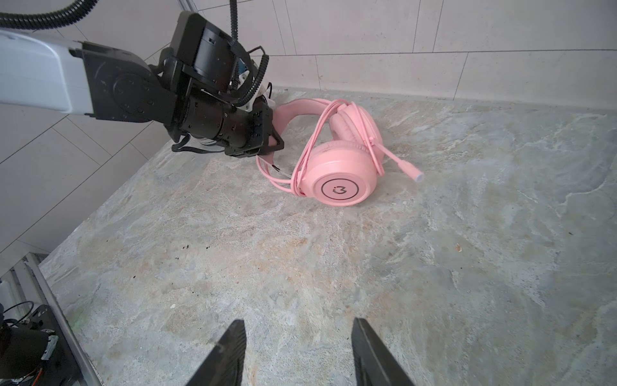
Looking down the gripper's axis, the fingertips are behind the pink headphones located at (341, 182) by 221 mm.
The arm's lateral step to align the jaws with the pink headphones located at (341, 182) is 64 mm right.
